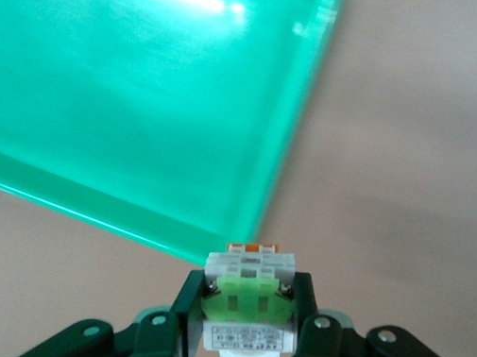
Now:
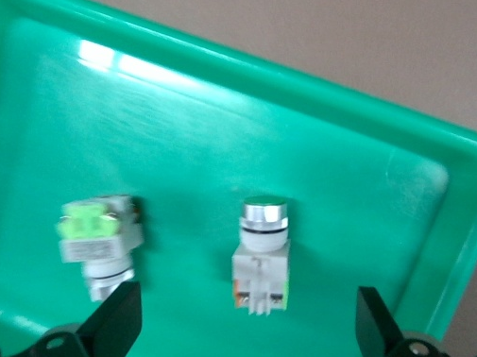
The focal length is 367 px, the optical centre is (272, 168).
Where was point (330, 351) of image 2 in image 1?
[205, 153]
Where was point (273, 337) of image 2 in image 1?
[160, 142]
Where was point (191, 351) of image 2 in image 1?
[101, 156]
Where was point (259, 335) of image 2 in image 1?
[150, 141]
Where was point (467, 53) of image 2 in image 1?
out of view
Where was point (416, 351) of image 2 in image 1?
on the gripper
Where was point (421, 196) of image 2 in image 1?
[266, 14]
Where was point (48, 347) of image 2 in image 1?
on the gripper
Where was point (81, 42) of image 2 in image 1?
out of view
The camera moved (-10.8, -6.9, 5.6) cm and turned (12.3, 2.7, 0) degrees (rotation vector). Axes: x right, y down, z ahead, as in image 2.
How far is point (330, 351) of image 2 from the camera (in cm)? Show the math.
Match in image 1: (205, 153)
Lens distortion: small
With the camera's turn undone = (205, 153) rotated by (-12.3, -2.7, 0) degrees = (186, 233)
Shift in x = 186 − 330 = -144 px
Pixels from centre = 186 − 272 = -86 px
Depth = (focal length × move right − pixels from centre × move ahead) / shift = (367 × (-10.8) − (-86) × 5.6) / (-144) = (-3963.6 − (-481.6)) / (-144) = -3482 / (-144) = 24.2 cm
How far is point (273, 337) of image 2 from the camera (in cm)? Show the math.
Match in image 1: (160, 142)
Lens distortion: small
With the camera's turn undone = (160, 142) rotated by (-12.3, -2.7, 0) degrees = (140, 221)
Shift in x = 140 − 273 = -133 px
Pixels from centre = 140 − 272 = -132 px
Depth = (focal length × move right − pixels from centre × move ahead) / shift = (367 × (-10.8) − (-132) × 5.6) / (-133) = (-3963.6 − (-739.2)) / (-133) = -3224.4 / (-133) = 24.2 cm
